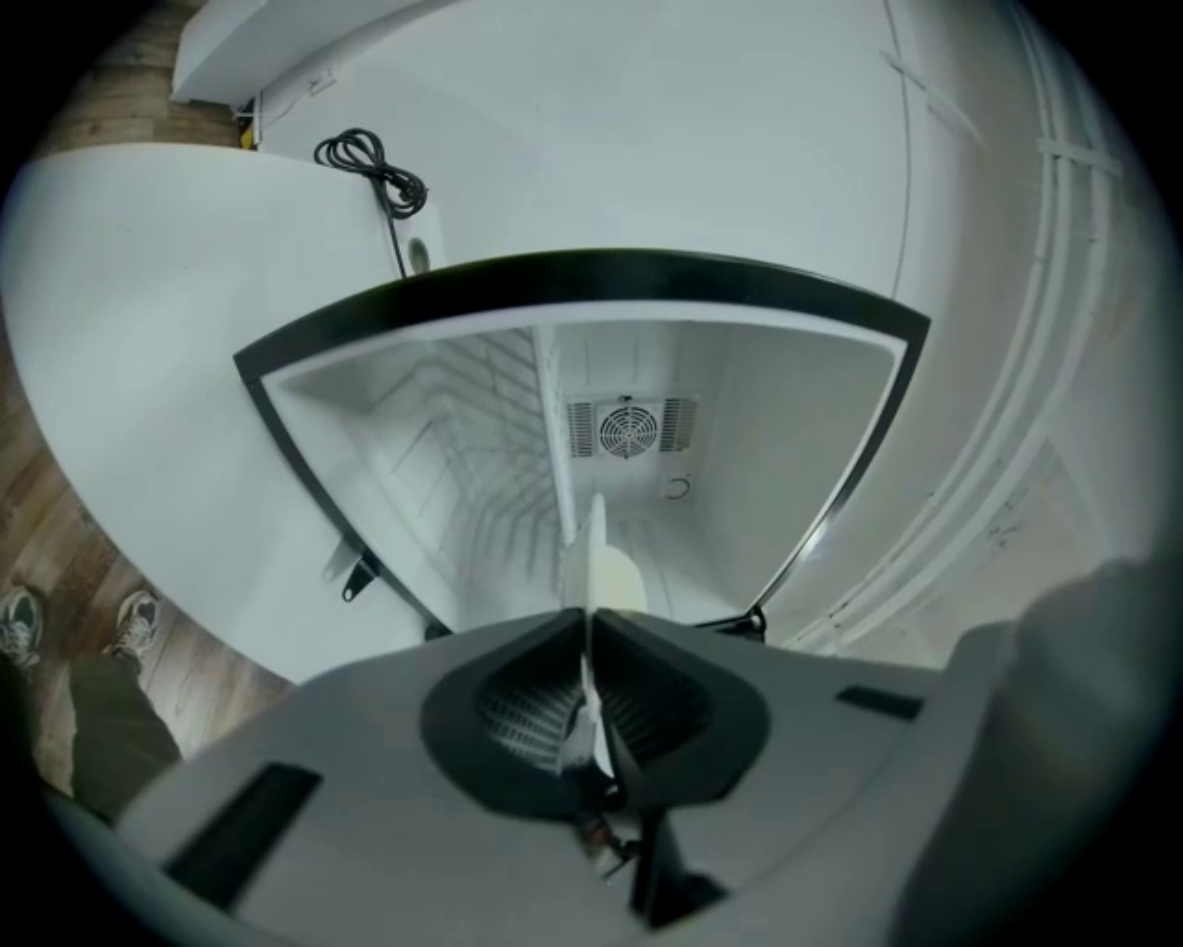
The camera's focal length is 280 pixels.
What's the depth of the fan grille seen at <631, 430> in this frame (cm)? Round it.
I'd estimate 38 centimeters.
Would you say the fan grille seen at <631, 430> is wider than 10 centimeters? (yes/no)
No.
